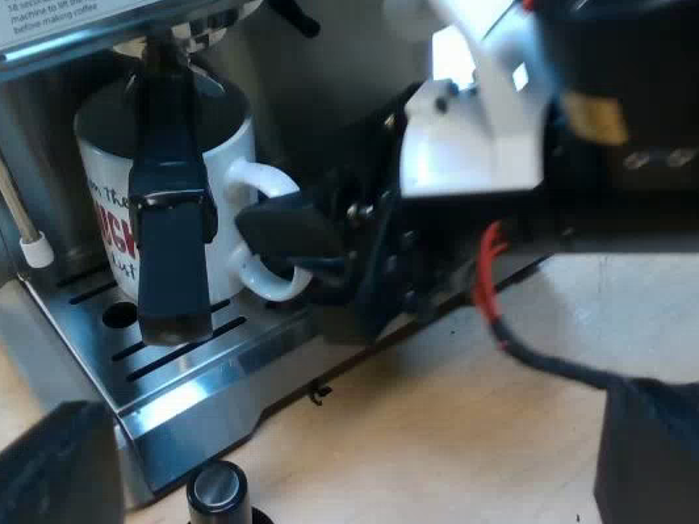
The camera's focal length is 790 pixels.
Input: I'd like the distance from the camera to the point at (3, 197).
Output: 39.1cm
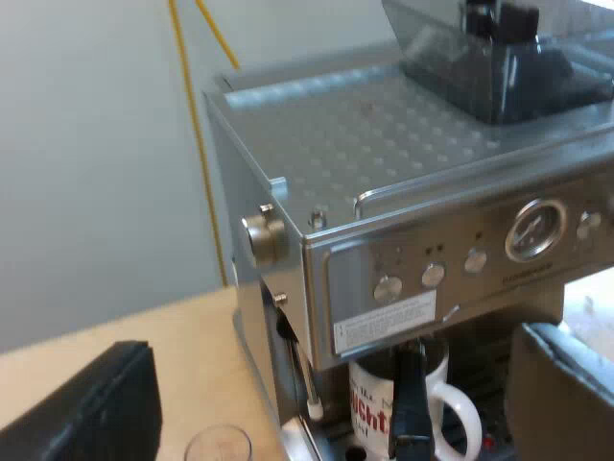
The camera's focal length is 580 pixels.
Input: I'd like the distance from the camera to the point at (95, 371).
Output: 9.9cm
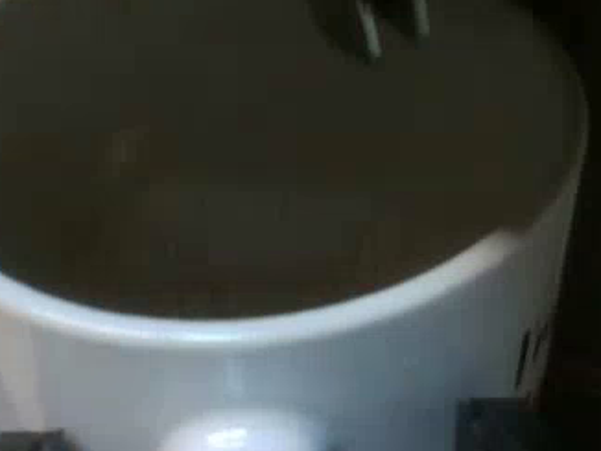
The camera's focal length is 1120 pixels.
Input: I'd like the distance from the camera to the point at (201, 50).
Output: 16.0cm
